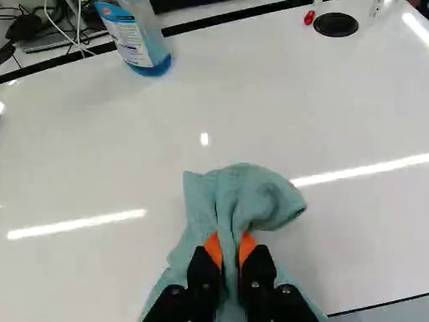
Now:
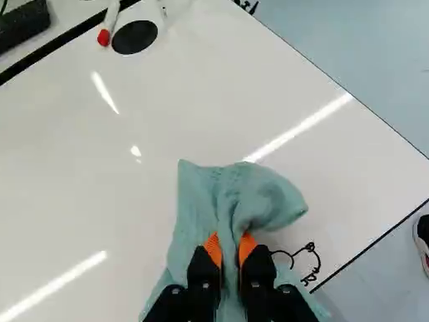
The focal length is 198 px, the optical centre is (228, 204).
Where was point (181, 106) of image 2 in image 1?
[374, 90]
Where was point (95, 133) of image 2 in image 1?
[290, 89]
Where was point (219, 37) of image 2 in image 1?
[416, 47]
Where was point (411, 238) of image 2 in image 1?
out of view
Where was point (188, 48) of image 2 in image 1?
[385, 48]
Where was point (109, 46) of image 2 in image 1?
[310, 25]
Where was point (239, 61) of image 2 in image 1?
out of view
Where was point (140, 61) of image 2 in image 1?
[338, 45]
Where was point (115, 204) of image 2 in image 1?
[303, 147]
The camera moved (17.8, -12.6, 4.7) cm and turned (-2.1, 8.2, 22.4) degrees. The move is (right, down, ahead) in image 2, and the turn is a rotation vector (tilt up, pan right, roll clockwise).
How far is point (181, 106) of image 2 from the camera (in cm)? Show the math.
In image 1: (374, 90)
Lens distortion: small
With the camera's turn undone = (374, 90) rotated by (2.1, -8.2, -22.4) degrees = (287, 49)
Disparity in x = 287 - 181 = 106 px
Pixels from centre = 287 - 228 = 59 px
Depth = (focal length * move right - pixels from centre * move ahead) / disparity = (198 * 17.8 - 59 * 4.7) / 106 = (3524.4 - 277.3) / 106 = 3247.1 / 106 = 30.6 cm
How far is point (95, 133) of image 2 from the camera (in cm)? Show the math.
In image 1: (290, 89)
Lens distortion: small
With the camera's turn undone = (290, 89) rotated by (2.1, -8.2, -22.4) degrees = (212, 72)
Disparity in x = 212 - 95 = 117 px
Pixels from centre = 212 - 228 = -16 px
Depth = (focal length * move right - pixels from centre * move ahead) / disparity = (198 * 17.8 - (-16) * 4.7) / 117 = (3524.4 - (-75.2)) / 117 = 3599.6 / 117 = 30.8 cm
